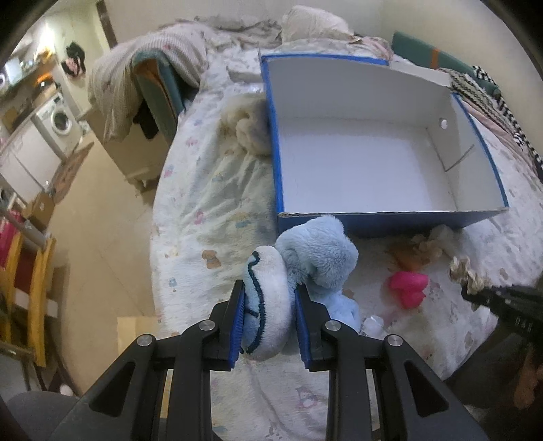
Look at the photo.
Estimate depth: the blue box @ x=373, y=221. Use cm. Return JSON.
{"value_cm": 16.9}
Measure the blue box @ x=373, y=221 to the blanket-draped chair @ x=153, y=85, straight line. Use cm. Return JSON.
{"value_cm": 54.8}
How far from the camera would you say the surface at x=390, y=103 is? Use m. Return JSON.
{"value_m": 0.269}
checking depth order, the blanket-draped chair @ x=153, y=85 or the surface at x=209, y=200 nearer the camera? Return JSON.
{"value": "surface at x=209, y=200"}
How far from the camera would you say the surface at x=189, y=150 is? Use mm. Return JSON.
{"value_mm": 339}
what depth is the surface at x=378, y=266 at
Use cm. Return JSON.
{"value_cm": 23.5}
